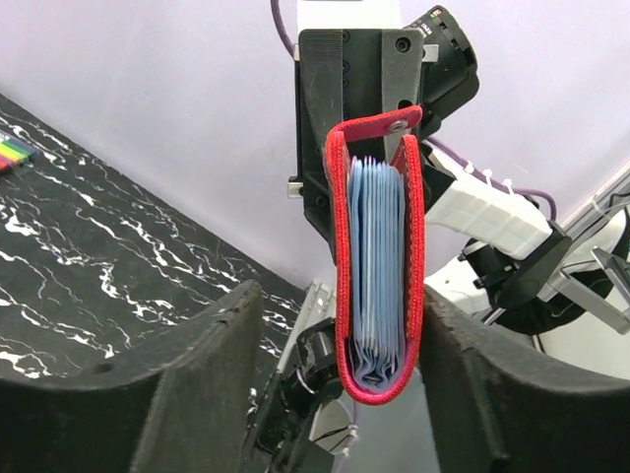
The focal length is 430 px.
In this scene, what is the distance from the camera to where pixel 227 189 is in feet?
2.692

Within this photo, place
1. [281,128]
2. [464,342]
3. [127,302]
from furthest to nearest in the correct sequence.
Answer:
[281,128], [127,302], [464,342]

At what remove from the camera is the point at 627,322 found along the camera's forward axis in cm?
75.7

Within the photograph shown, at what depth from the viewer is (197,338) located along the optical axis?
9.4cm

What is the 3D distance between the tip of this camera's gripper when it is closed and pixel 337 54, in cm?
12.9

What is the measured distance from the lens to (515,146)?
675 mm

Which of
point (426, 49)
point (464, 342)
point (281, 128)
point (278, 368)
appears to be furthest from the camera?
point (281, 128)

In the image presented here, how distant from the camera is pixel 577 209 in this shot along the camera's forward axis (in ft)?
2.287

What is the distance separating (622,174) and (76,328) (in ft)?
2.690

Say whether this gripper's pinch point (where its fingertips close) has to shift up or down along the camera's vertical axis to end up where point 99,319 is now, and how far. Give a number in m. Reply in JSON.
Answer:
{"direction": "down", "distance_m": 0.090}

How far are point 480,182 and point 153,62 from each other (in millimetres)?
605

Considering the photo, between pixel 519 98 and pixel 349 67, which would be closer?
pixel 349 67

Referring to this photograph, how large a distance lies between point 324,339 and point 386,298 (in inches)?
17.98

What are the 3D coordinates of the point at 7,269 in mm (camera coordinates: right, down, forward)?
(-386, 42, 556)

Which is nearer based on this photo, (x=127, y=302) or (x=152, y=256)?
(x=127, y=302)

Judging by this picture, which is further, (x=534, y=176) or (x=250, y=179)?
(x=250, y=179)

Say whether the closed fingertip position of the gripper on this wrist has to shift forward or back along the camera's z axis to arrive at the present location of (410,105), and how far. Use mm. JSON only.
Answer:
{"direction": "forward", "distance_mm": 67}

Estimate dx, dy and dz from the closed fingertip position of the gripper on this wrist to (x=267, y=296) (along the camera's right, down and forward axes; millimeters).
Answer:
(-92, 89, 631)

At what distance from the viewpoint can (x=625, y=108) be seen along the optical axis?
616mm

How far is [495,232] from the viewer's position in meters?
0.444

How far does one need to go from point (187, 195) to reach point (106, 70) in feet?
0.838

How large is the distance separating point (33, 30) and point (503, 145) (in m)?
0.834

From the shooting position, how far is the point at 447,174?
36.6 cm

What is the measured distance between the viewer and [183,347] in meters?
0.089

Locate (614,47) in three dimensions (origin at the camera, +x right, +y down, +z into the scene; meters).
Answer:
(0.436, -0.274, 0.586)

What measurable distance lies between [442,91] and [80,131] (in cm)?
75.0

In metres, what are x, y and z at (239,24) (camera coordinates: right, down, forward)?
(-0.119, -0.339, 0.688)
